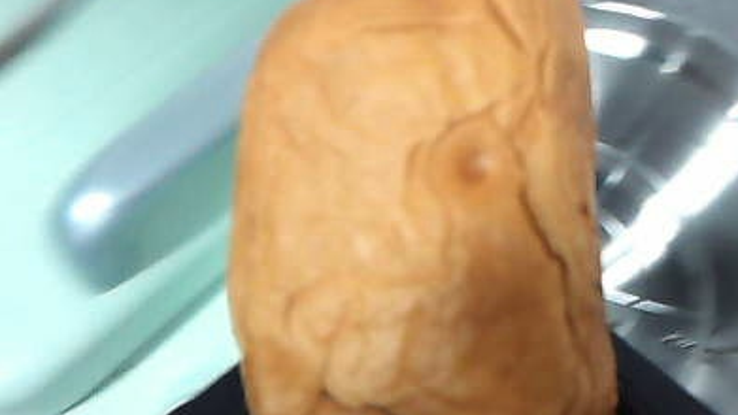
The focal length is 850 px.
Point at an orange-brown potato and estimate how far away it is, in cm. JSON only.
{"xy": [421, 293], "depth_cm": 8.7}
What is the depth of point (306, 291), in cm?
8.9
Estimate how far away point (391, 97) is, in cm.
9.3
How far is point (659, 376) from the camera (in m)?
0.10
